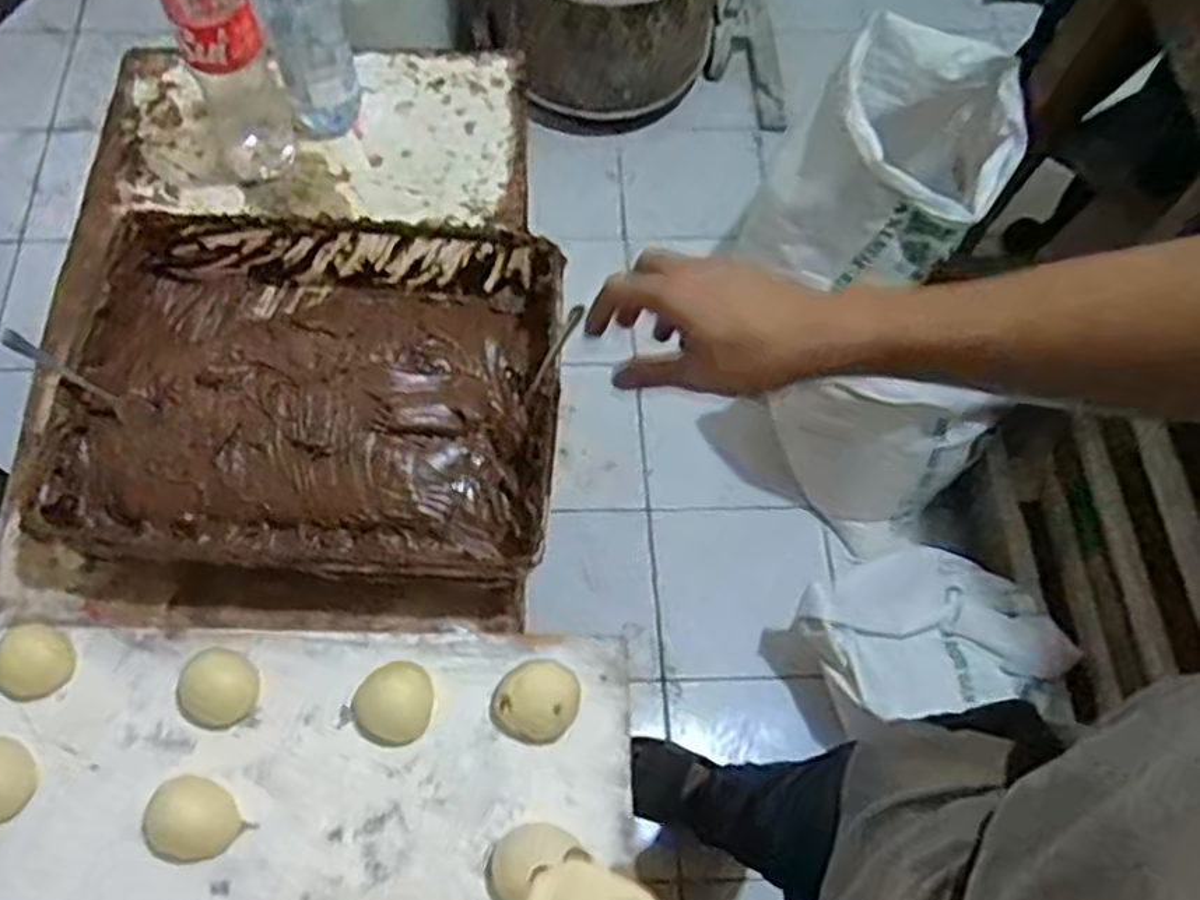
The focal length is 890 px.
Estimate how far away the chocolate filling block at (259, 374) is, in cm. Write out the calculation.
Endpoints: (44, 418), (559, 415)
Actual span ≈ 38.7 cm
Apparent span = sqrt((559 - 44)^2 + (418 - 415)^2) = 515 px
Distance = focal length * actual span / apparent span = 890 * 38.7 / 515 = 66.9 cm
